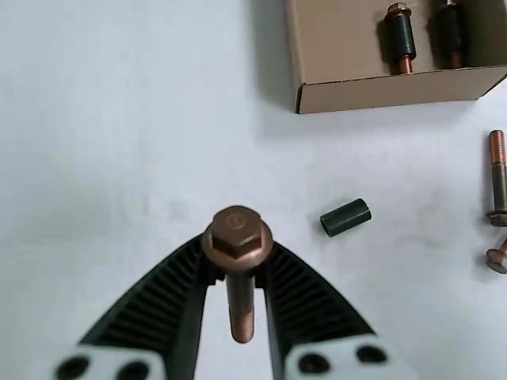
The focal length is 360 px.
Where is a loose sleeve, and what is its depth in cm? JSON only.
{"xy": [345, 218], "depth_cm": 26.2}
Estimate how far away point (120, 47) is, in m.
0.328
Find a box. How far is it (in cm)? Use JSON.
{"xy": [395, 89], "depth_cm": 26.4}
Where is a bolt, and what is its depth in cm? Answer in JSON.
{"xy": [237, 261], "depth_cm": 11.1}
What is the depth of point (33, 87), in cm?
32.7
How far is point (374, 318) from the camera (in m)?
0.260
